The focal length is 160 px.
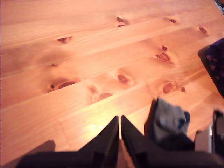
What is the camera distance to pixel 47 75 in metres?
0.27

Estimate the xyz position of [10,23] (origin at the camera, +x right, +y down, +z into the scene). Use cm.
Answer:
(-18.5, -11.3, 27.9)

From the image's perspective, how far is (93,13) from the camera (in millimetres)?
351

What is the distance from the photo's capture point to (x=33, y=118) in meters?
0.24

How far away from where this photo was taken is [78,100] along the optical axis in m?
0.28

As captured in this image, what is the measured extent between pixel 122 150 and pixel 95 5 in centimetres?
31.0

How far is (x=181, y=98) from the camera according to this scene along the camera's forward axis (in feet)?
1.17

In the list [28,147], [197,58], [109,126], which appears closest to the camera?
[109,126]

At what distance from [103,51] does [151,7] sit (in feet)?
0.70

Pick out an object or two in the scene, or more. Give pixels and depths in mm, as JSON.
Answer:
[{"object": "grey-blue sock", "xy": [168, 122], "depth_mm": 293}]

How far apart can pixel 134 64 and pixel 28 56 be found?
203 millimetres

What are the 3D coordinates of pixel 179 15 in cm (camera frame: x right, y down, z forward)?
(18.3, -20.8, 46.1)

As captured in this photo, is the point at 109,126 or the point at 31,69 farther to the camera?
the point at 31,69

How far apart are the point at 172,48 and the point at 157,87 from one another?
12.5cm

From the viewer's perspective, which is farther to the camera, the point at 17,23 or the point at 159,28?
the point at 159,28

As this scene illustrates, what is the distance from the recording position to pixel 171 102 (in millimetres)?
344

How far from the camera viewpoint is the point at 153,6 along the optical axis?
1.416ft

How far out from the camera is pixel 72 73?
11.35 inches
